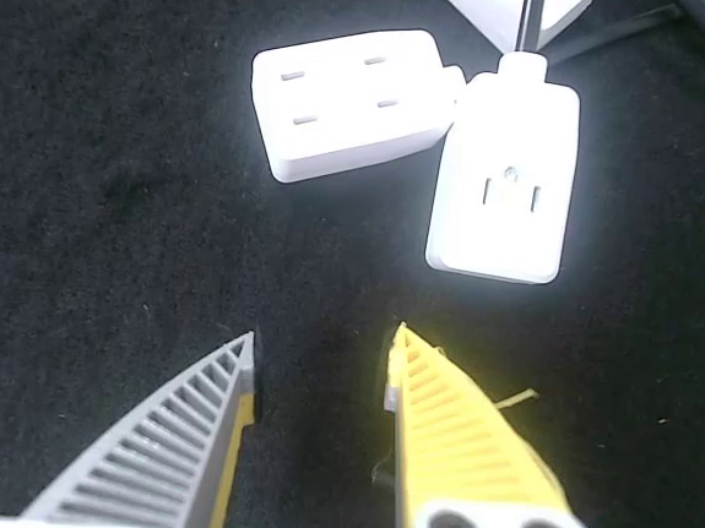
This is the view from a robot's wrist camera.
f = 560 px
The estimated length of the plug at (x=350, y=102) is 2.1 inches.
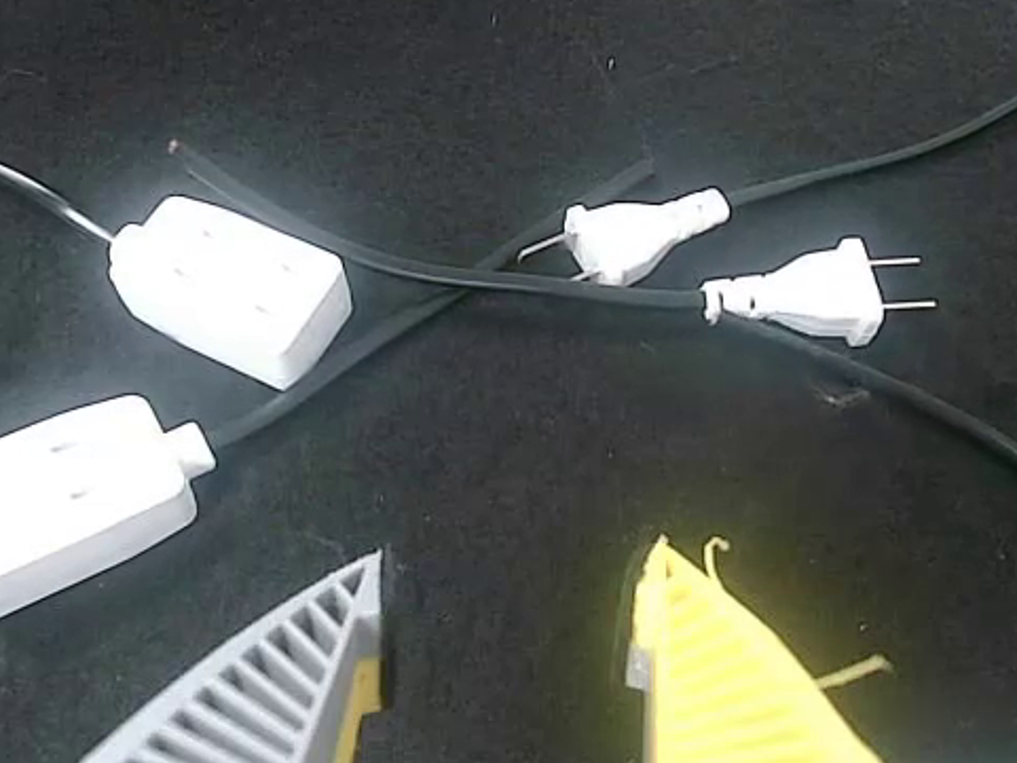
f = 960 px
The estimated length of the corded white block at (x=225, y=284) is 2.2 inches.
